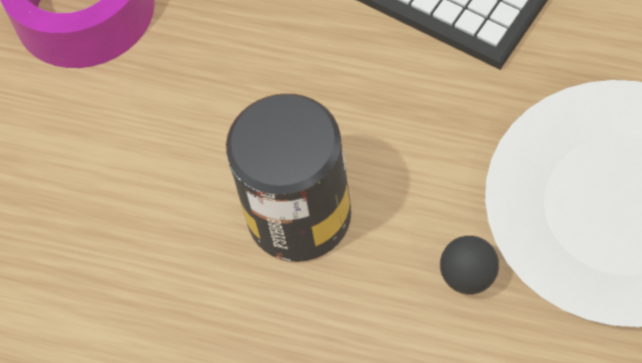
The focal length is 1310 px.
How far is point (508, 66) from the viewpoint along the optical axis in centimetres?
97.4

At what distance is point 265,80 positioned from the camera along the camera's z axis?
987 millimetres

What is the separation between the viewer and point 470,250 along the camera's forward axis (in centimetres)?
86.3

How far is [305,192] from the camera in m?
0.824

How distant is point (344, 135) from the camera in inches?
37.74

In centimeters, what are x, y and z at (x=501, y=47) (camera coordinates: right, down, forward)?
(13.3, -9.9, 96.6)

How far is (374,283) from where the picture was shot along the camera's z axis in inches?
35.49

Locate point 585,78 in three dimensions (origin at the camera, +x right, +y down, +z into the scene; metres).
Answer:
(0.194, -0.076, 0.964)

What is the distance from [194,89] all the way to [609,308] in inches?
13.64

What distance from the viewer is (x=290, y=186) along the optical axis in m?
0.818

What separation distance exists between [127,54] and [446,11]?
24.6 cm

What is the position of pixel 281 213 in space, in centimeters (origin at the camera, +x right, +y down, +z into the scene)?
(-2.5, 2.0, 84.4)

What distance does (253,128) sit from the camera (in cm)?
83.9

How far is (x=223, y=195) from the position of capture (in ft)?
3.096

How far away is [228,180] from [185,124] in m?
0.059
